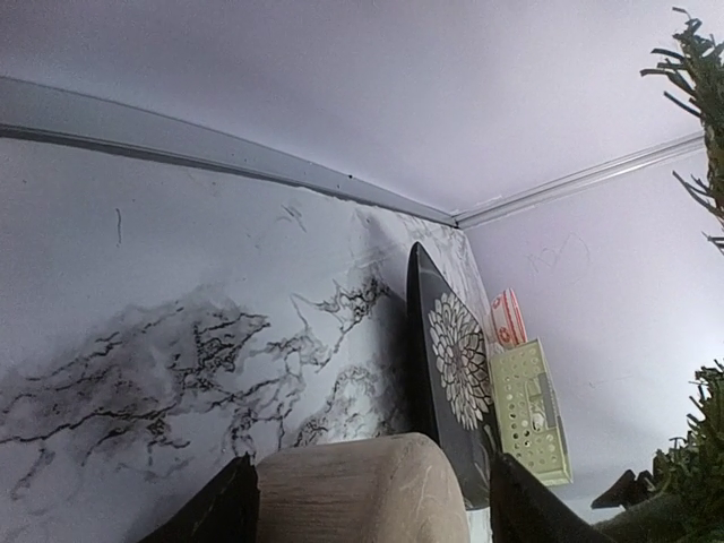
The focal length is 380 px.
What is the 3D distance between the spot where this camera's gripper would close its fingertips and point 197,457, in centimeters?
5.2

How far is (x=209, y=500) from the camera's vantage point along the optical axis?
68 mm

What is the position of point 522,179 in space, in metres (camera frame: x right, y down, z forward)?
(0.264, -0.171, 0.608)

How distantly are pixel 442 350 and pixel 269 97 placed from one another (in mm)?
243

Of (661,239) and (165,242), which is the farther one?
(661,239)

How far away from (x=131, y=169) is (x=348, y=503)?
0.401 ft

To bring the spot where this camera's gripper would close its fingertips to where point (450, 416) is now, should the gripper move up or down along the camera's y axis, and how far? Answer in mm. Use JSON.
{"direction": "down", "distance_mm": 58}

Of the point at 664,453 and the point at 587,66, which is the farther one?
the point at 664,453

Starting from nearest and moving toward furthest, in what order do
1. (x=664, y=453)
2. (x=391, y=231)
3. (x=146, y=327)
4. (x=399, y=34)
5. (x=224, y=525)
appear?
(x=224, y=525), (x=146, y=327), (x=399, y=34), (x=391, y=231), (x=664, y=453)

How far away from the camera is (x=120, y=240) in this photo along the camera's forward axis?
9.8 centimetres

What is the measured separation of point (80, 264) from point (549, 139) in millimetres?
464

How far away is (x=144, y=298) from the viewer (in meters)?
0.10

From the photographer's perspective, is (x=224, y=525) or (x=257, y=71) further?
(x=257, y=71)

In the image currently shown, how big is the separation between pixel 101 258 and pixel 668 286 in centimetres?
94.5

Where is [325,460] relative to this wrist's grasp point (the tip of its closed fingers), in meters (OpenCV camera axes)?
(-0.014, 0.001, 0.012)

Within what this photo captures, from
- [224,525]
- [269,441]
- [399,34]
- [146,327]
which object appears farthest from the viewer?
[399,34]

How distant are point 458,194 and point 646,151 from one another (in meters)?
0.49

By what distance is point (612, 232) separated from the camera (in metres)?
0.72

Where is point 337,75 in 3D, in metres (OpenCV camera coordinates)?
(-0.016, -0.102, 0.172)

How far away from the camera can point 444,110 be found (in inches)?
9.92

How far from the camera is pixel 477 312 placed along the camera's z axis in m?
0.59

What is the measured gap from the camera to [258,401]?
130 mm

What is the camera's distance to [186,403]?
0.10 m

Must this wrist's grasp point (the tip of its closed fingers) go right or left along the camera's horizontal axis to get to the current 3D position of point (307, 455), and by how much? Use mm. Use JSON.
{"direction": "left", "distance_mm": 21}

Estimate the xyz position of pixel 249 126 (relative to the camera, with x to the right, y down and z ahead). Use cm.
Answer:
(-6.4, -8.2, 18.6)

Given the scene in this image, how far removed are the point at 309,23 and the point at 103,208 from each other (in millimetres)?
103

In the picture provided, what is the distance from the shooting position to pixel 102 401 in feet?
0.26
